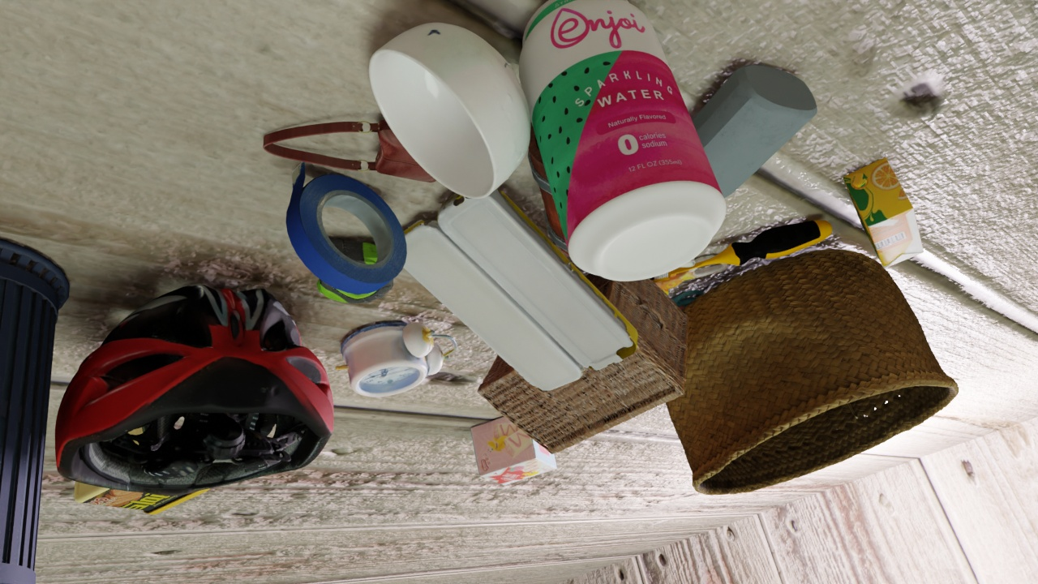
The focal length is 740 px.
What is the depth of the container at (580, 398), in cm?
76.3
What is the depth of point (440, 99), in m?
0.42
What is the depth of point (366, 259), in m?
0.62
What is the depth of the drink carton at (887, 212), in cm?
72.4
